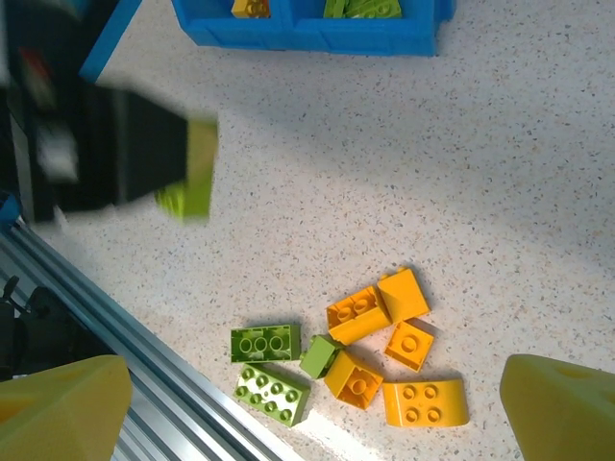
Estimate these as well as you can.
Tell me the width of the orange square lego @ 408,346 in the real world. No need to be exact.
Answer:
Approx. 3 cm.
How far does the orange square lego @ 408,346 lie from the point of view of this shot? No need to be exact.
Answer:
Approx. 31 cm.
